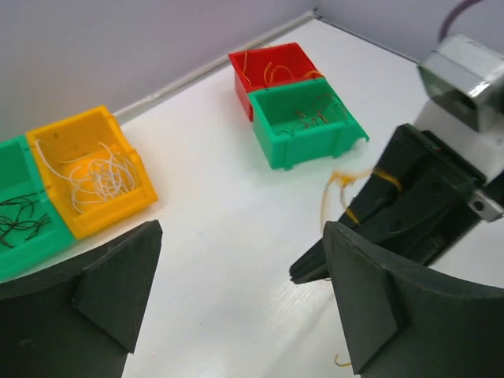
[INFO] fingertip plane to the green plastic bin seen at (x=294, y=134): 272 millimeters
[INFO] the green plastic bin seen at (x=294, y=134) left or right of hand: right
